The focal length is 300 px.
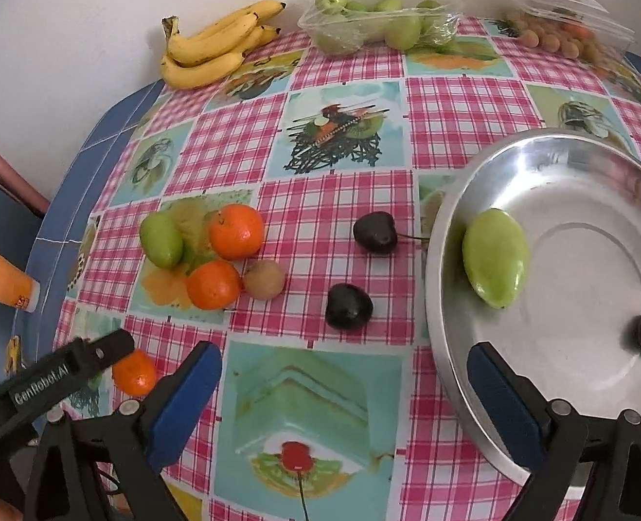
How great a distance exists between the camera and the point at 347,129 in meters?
0.24

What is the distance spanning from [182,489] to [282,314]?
159 mm

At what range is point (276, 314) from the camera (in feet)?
0.62

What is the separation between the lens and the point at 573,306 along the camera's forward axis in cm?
13.3

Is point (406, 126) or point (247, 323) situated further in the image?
point (406, 126)

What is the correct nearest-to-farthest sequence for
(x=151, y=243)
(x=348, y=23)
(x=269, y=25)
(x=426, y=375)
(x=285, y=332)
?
(x=426, y=375) → (x=285, y=332) → (x=151, y=243) → (x=348, y=23) → (x=269, y=25)

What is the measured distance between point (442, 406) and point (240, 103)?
0.35 m

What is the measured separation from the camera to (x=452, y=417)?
134 millimetres

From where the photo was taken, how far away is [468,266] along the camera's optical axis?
14.3cm

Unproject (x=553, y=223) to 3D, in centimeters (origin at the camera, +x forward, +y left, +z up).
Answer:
(15.5, -15.6, 2.5)

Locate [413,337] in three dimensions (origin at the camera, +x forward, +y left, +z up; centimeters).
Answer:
(15.9, -5.2, -4.4)

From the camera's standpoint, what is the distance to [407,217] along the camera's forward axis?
190mm

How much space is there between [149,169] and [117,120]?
31.0cm

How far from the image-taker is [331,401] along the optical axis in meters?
0.16

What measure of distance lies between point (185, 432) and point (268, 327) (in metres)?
0.11

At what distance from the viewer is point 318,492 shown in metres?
0.14

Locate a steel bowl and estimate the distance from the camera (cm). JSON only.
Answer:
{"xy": [582, 159], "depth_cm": 14.5}

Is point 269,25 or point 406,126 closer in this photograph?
point 406,126
